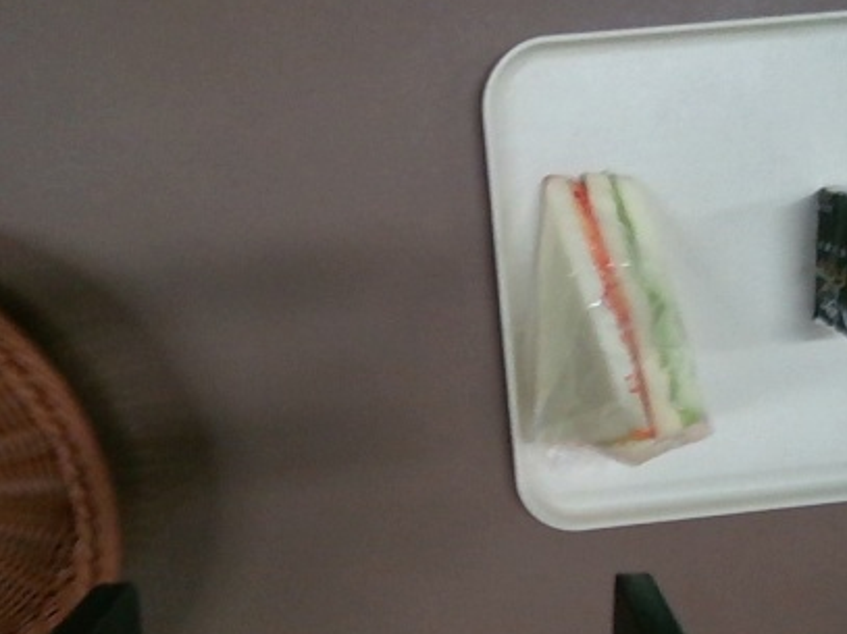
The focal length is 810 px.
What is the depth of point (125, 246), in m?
0.426
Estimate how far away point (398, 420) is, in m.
0.452
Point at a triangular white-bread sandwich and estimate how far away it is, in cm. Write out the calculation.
Pixel: (614, 364)
Edge pixels: (620, 175), (620, 458)
Apparent span = 458 - 175 = 283 px
True span ≈ 15.5 cm
Distance = focal length × true span / apparent span = 810 × 15.5 / 283 = 44.4 cm
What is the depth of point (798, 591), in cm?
48.4
